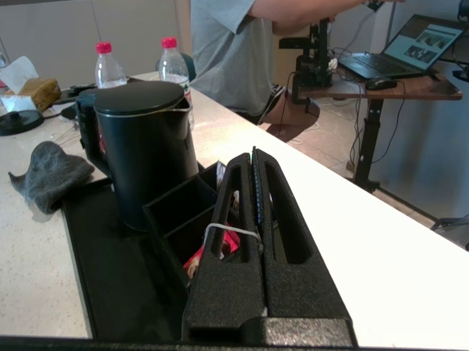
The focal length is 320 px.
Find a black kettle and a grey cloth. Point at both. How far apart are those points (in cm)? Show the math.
Black kettle: pixel (137, 112), depth ≈ 37.4 cm
Grey cloth: pixel (58, 171), depth ≈ 58.3 cm
Gap in the image plane ≈ 21.5 cm
Depth gap = 58.3 − 37.4 = 20.9 cm
Distance = √(gap in the image plane² + depth gap²) = √(21.5² + 20.9²) = 30.0 cm
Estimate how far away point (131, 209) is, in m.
0.450
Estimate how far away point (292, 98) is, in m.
1.296
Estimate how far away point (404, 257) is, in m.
0.391
